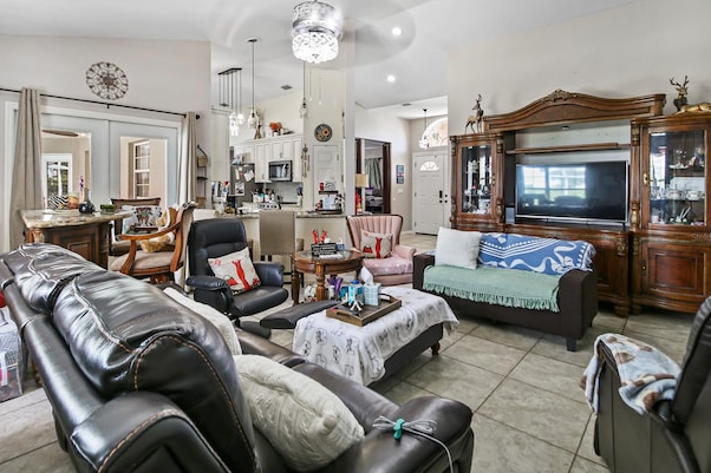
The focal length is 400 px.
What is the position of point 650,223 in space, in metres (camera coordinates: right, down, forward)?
(2.85, -0.13, 3.87)

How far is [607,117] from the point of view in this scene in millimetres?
4147

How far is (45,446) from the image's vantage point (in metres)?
1.98

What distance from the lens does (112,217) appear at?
3262mm

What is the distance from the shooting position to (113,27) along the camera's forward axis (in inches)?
181

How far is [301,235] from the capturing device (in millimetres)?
5527

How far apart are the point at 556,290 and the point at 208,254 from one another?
2.81 metres

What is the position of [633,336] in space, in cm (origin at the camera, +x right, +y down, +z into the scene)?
(238, 86, 342)

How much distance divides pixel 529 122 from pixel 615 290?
2067mm

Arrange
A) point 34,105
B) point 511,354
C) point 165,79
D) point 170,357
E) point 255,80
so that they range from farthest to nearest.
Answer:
1. point 255,80
2. point 165,79
3. point 34,105
4. point 511,354
5. point 170,357

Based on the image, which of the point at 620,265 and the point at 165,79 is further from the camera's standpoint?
the point at 165,79

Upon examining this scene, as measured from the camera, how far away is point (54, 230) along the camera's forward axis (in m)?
2.92

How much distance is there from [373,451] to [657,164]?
14.0ft

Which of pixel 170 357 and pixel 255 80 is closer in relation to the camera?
pixel 170 357

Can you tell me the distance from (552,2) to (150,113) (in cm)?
499

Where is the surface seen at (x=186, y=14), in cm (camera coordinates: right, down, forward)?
(-192, -251, 453)

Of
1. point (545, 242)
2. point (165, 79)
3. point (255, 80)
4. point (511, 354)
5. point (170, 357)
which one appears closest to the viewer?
point (170, 357)

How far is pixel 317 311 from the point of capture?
266 cm

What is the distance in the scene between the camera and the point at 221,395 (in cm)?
75

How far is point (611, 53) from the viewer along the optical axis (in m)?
4.45

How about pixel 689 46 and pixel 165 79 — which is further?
pixel 165 79

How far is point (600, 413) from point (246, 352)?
5.31ft

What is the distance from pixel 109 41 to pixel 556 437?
5952 mm
